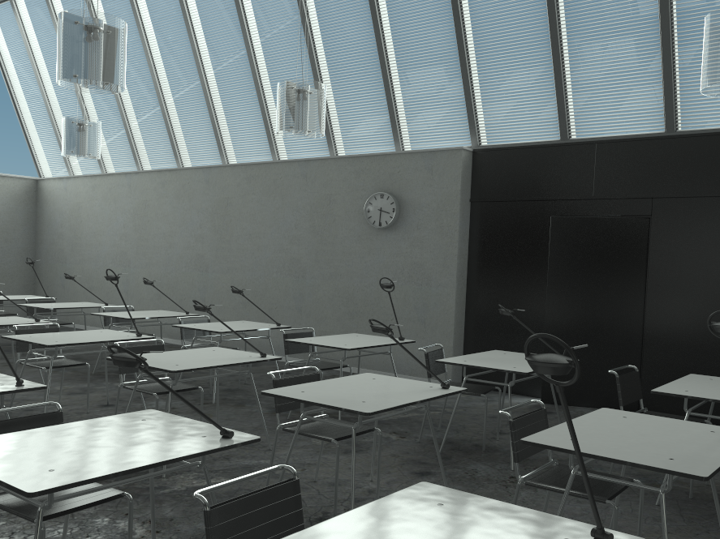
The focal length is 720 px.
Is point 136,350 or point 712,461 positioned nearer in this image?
point 712,461

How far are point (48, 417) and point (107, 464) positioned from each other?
0.79 m

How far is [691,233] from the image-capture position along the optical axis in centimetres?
626

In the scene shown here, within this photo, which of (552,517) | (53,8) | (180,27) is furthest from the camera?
(53,8)

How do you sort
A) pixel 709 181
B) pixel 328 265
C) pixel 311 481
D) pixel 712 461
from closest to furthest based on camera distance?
1. pixel 712 461
2. pixel 311 481
3. pixel 709 181
4. pixel 328 265

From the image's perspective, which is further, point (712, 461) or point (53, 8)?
point (53, 8)

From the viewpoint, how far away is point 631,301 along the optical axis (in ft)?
21.6

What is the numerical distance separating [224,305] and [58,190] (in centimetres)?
463

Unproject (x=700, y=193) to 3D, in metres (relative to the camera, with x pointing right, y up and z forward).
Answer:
(2.96, 0.66, 6.20)

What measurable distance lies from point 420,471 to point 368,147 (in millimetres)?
4817

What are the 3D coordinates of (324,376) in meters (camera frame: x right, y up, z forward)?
(-0.40, -1.20, 8.04)

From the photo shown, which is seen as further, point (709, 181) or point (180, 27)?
point (180, 27)

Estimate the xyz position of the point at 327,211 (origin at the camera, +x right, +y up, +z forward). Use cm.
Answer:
(-39, 70, 862)

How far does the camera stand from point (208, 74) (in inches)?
380

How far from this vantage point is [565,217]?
22.2 feet

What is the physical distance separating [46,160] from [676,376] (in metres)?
11.0

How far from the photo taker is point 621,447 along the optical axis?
2.76 m

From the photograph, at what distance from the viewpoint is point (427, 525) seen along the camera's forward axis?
1.90m

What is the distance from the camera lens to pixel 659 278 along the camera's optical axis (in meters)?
6.42

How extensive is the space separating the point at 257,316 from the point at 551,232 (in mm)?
4152

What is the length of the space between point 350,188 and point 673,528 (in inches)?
217

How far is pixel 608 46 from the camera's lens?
6490 millimetres

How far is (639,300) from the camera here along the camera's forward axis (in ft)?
21.6
